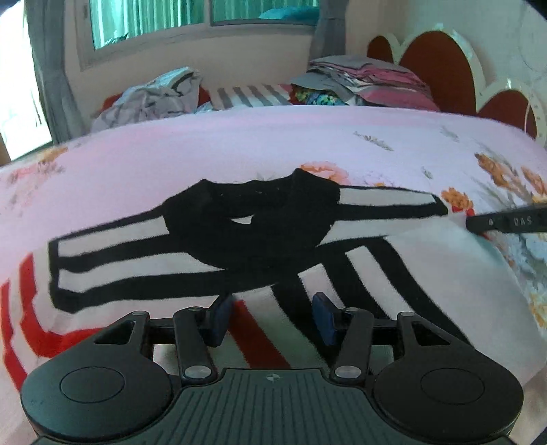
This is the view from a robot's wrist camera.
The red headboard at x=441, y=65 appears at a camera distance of 92 cm.
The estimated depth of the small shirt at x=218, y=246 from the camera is 19 cm.
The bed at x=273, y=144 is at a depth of 31 cm.
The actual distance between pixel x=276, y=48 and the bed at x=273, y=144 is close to 158 cm.
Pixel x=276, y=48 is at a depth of 138 cm.
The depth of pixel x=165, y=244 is 19 cm.
